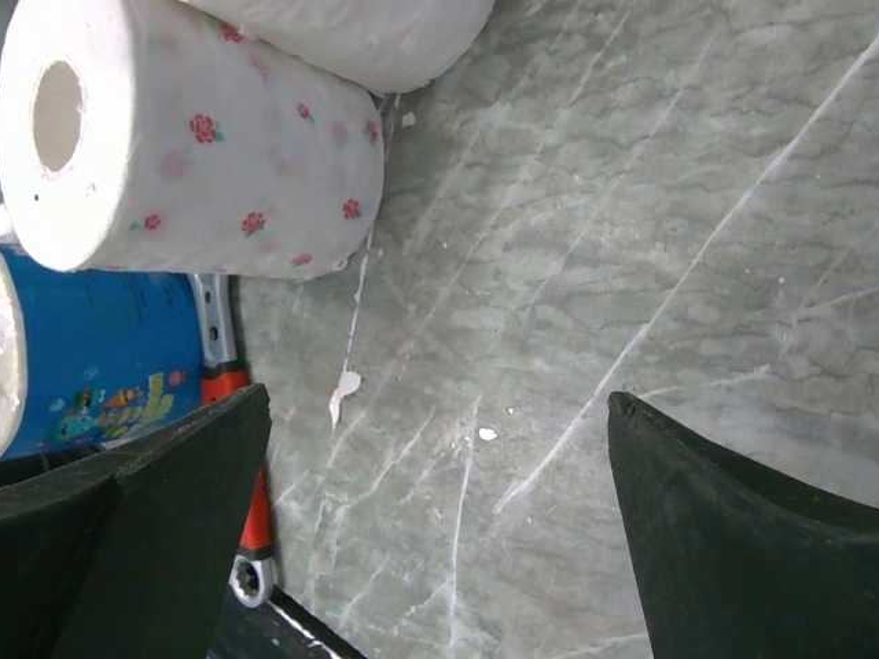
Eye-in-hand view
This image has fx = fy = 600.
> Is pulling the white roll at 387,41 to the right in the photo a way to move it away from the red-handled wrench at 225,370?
Yes
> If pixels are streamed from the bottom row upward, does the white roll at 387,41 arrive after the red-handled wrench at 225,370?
Yes
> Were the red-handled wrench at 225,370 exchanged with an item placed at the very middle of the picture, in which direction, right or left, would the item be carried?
Left
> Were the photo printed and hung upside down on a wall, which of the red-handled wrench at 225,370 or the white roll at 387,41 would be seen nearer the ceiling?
The red-handled wrench
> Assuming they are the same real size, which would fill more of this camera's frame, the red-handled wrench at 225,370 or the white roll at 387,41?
The white roll
